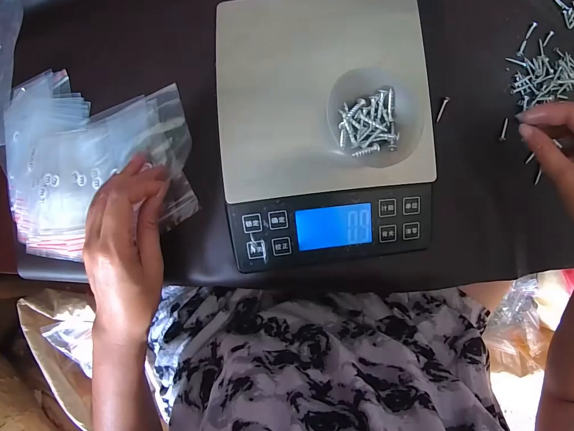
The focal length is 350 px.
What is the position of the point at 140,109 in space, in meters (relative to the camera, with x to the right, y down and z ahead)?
(-0.131, -0.091, 0.277)

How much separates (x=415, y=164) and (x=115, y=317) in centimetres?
25.3

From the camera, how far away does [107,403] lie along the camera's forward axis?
241 mm

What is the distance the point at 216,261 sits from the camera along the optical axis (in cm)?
29.3

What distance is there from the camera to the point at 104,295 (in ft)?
0.736

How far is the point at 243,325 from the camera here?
359 millimetres

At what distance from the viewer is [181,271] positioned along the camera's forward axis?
0.975 feet

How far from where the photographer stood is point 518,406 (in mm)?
377

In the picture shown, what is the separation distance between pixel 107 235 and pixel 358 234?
0.189 meters

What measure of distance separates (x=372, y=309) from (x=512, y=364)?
1.065 ft

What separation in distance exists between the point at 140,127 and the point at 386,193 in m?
0.214

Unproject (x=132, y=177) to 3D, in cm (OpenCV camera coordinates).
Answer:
(-12.3, -3.1, 25.8)

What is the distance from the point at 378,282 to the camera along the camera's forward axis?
29.5cm

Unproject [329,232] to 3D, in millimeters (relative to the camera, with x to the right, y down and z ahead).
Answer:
(34, 14, 274)

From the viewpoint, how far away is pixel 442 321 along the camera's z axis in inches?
13.58

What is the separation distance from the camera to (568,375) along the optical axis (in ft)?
0.718

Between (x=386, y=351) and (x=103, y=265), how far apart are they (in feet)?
0.840
